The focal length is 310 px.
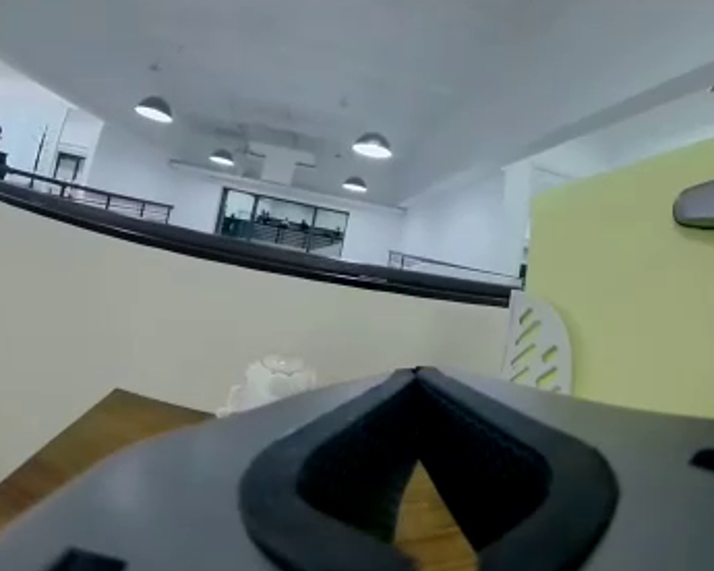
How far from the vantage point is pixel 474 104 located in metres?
3.20

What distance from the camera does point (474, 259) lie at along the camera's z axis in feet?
12.18

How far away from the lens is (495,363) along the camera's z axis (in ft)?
1.78

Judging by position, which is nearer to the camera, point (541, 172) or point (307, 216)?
point (541, 172)

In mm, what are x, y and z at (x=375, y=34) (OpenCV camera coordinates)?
(120, -2779, 2763)

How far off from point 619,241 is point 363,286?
396mm

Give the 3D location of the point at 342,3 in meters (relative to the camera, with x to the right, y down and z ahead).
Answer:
(-0.260, -2.814, 2.365)

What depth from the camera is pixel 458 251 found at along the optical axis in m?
4.21

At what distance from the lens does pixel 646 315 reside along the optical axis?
0.17 metres

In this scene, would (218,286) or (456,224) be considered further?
(456,224)

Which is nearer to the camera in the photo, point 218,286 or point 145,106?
point 218,286

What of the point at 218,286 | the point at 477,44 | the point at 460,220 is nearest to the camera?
the point at 218,286

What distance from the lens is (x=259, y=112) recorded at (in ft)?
17.09

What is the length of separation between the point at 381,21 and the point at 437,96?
4.978 ft

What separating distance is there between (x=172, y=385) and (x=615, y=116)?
2395 mm

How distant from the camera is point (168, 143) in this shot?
5.69 metres

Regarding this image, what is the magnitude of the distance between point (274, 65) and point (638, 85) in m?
4.35

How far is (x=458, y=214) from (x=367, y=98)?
7.480ft

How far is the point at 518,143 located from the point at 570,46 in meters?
0.94

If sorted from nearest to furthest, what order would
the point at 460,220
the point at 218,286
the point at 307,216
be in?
the point at 218,286 < the point at 460,220 < the point at 307,216

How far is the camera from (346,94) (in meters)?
4.16

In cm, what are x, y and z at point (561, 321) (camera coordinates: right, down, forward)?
(17.6, 3.9, 24.3)

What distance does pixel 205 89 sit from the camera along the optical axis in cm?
463.5
